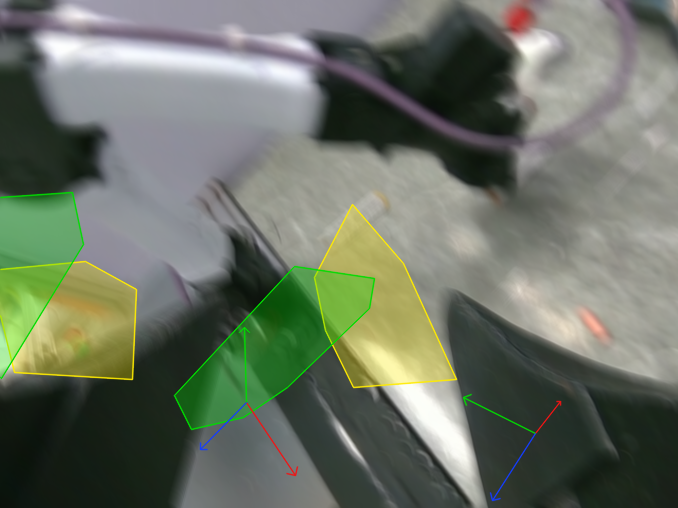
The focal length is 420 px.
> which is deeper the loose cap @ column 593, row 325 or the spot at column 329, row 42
That would be the loose cap @ column 593, row 325.
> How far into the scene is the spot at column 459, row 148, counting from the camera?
Its depth is about 38.8 centimeters.
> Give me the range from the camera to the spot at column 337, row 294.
The spot at column 337, row 294 sits about 58.1 centimeters away.
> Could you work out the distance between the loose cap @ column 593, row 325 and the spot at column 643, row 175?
About 17.6 centimeters, straight-line.
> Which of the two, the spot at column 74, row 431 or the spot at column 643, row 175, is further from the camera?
Looks like the spot at column 643, row 175.
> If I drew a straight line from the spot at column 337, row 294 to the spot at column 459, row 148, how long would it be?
They're about 27.4 centimeters apart.
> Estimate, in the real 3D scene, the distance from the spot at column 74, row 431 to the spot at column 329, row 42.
That's roughly 31.8 centimeters.
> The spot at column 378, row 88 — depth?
The camera is 30.5 centimeters from the spot at column 378, row 88.
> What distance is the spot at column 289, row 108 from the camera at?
The depth is 30.4 centimeters.
